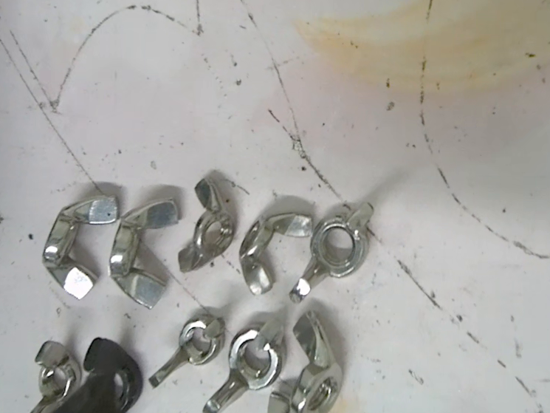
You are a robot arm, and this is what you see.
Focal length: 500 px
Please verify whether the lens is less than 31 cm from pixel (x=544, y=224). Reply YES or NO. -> YES
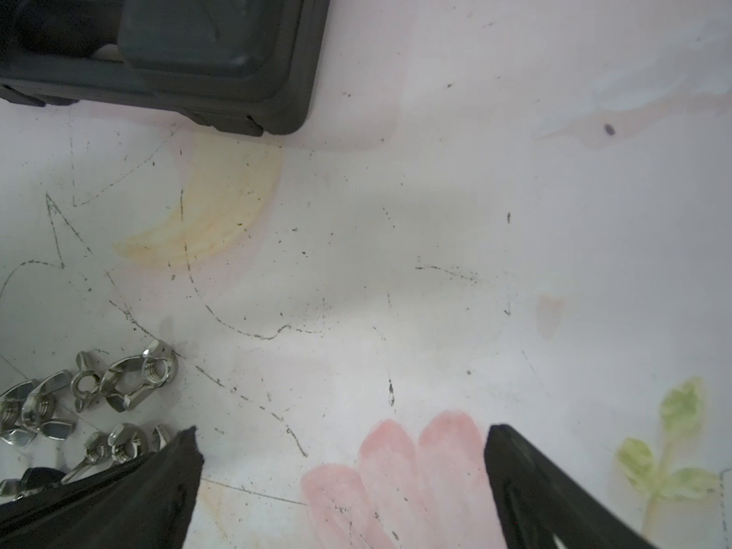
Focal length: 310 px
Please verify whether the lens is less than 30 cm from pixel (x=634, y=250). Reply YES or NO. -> YES
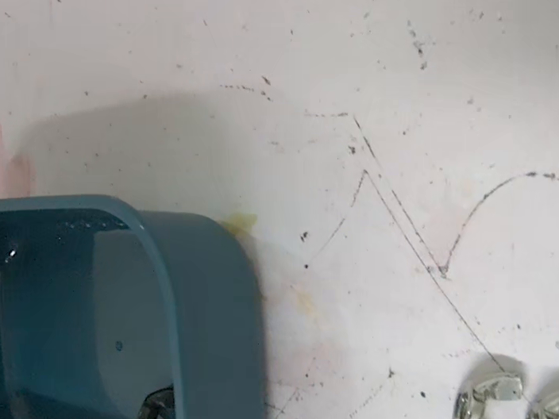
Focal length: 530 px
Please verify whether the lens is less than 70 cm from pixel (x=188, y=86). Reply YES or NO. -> YES
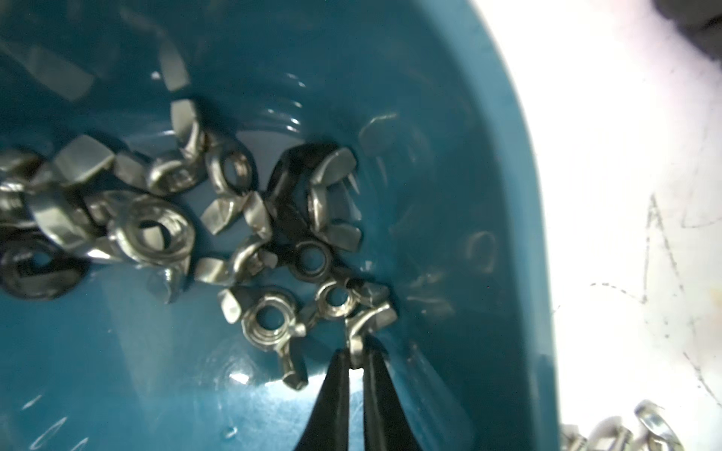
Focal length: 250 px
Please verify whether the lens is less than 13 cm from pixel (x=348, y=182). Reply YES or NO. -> YES
